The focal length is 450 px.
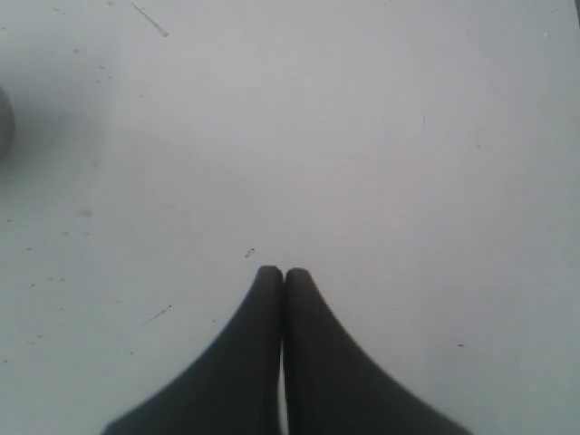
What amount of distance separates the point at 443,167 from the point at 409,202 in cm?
4.2

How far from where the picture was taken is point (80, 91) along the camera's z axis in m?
0.337

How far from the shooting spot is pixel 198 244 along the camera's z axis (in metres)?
0.300

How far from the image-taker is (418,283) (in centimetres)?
30.2

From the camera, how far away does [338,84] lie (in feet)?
1.176

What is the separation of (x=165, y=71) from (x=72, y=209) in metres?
0.127

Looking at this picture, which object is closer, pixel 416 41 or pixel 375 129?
pixel 375 129

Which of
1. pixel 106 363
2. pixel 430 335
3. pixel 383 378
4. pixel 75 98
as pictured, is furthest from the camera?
pixel 75 98

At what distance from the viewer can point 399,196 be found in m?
0.325

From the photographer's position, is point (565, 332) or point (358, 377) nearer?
point (358, 377)

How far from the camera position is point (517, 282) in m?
0.308

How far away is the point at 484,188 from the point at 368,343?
0.146 m

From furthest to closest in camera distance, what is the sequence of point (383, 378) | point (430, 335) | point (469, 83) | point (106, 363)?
1. point (469, 83)
2. point (430, 335)
3. point (106, 363)
4. point (383, 378)

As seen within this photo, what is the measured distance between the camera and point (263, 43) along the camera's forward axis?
36.8 centimetres

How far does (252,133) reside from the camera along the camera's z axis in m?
0.335

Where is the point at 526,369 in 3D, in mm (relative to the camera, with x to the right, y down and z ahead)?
(151, 108, 287)

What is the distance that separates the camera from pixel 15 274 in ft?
0.926

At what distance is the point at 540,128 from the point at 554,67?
0.066 metres

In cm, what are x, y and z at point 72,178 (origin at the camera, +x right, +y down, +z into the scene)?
(-14.9, -1.5, 31.0)

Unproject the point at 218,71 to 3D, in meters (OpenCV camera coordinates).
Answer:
(-0.056, -0.102, 0.354)

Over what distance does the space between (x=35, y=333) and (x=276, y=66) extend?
0.252 metres

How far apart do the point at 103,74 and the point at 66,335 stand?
0.630ft
